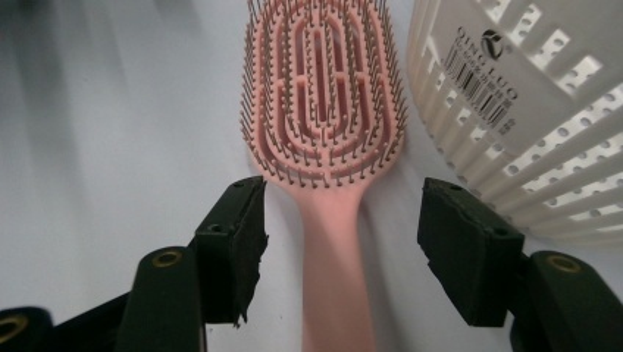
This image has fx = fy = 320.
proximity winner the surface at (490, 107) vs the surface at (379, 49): the surface at (490, 107)
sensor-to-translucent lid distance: not visible
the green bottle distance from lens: no green bottle in this image
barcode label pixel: (478, 79)
